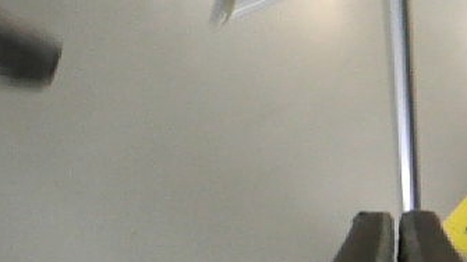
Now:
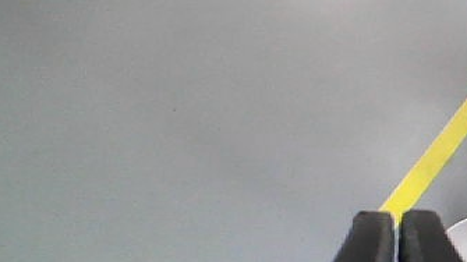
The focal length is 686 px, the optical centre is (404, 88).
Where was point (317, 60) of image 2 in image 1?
[281, 202]
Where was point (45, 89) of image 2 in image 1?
[14, 203]
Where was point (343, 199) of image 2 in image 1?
out of view
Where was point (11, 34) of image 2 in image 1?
out of view
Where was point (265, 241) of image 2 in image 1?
out of view
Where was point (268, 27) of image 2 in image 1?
[240, 158]
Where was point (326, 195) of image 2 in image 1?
out of view
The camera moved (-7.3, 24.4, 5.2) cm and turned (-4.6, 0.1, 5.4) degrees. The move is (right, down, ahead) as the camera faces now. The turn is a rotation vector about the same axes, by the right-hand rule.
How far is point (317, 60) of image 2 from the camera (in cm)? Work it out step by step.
Match in image 1: (281, 202)
Lens distortion: small
With the camera's turn undone = (281, 202) rotated by (4.6, -0.1, -5.4) degrees = (290, 157)
Shift in y = 157 − 60 = 97 px
Pixels from centre = 157 − 88 = 69 px
Depth = (focal length × move down − pixels from centre × move ahead) ÷ shift = (686 × 24.4 − 69 × 5.2) ÷ 97 = (16738.4 − 358.8) ÷ 97 = 16379.6 ÷ 97 = 168.9 cm
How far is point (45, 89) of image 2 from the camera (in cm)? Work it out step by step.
Match in image 1: (14, 203)
Lens distortion: small
With the camera's turn undone = (14, 203) rotated by (4.6, -0.1, -5.4) degrees = (27, 183)
Shift in y = 183 − 89 = 94 px
Pixels from centre = 183 − 88 = 95 px
Depth = (focal length × move down − pixels from centre × move ahead) ÷ shift = (686 × 24.4 − 95 × 5.2) ÷ 94 = (16738.4 − 494) ÷ 94 = 16244.4 ÷ 94 = 172.8 cm
